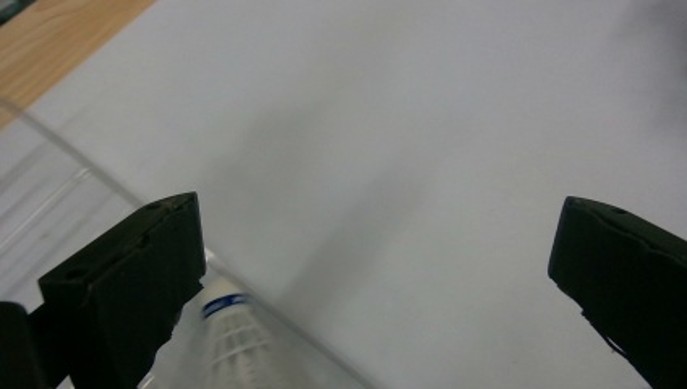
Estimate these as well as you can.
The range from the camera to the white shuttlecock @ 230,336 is 7.9in.
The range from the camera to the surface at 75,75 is 9.7in.
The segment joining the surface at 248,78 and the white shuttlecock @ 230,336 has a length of 6.8in.
